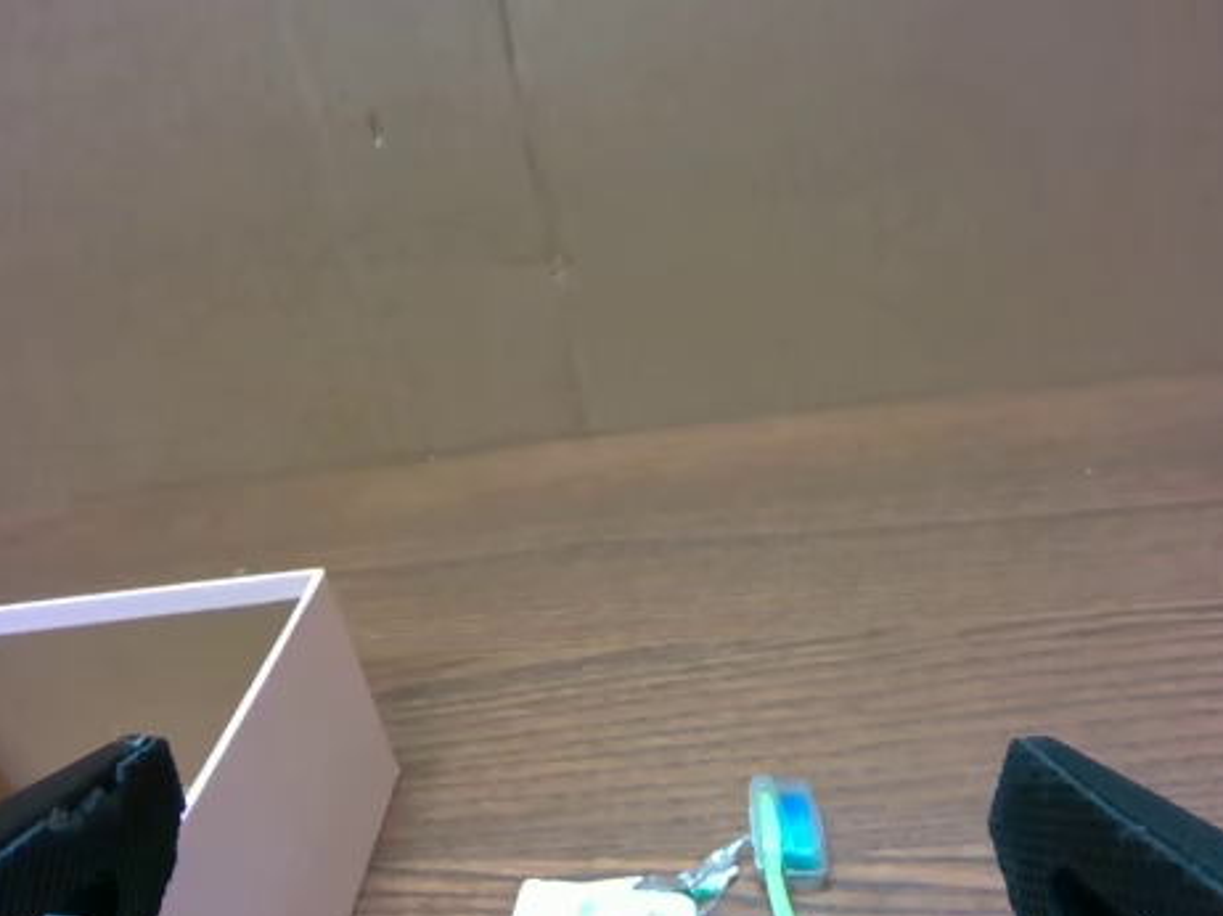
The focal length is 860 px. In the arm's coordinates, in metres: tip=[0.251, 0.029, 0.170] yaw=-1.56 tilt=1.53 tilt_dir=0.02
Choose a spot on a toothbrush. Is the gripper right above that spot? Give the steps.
Toothbrush: pixel (790, 835)
Going straight down, the gripper lands: below the image
Offset right in the image ≈ 0.040 m
Offset up in the image ≈ 0.134 m
Image right, in the arm's axes = (cos(yaw), sin(yaw)) = (cos(-1.56), sin(-1.56)) = (0.011, -1.000)
Image up, in the arm's axes = (-sin(yaw), cos(yaw)) = (1.000, 0.011)
Move = offset right × image right + offset up × image up = 0.040 × (0.011, -1.000) + 0.134 × (1.000, 0.011) = (0.134, -0.039) m
Target = tip + move = (0.251, 0.029) + (0.134, -0.039) = (0.385, -0.010) m
Length of the move = √(0.134² + (-0.039)²) = 0.140 m
Lined up (within 0.02 m)? 0.140 ≥ 0.02, so no
